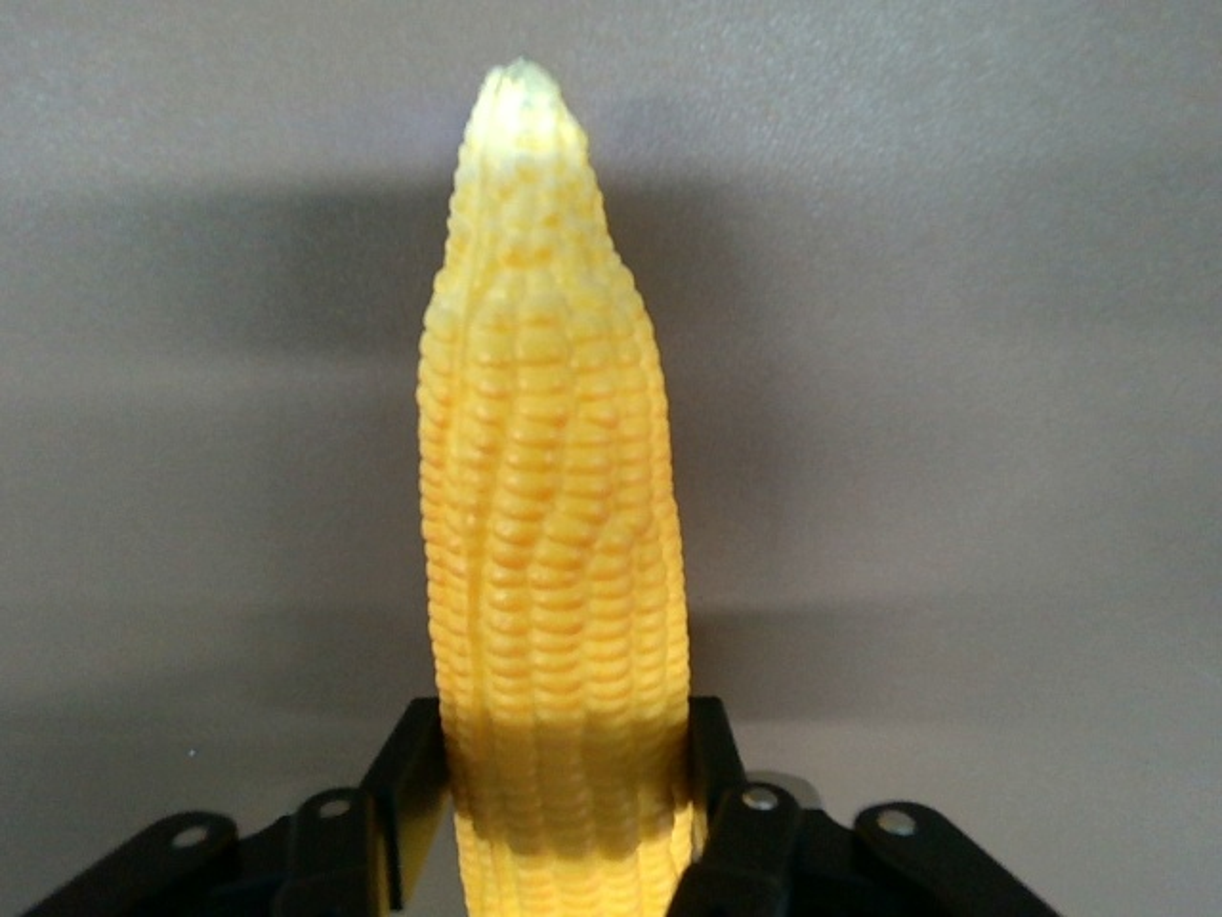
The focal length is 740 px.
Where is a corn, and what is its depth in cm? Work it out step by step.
Pixel: (558, 610)
Edge pixels: (422, 500), (670, 482)
Apparent size = √((670 - 422)² + (500 - 482)²) = 249 px
Actual size ≈ 4.0 cm
Depth = focal length × actual size / apparent size = 740 × 4.0 / 249 = 11.9 cm
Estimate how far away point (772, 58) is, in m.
0.123
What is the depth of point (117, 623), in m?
0.172
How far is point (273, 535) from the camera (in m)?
0.161
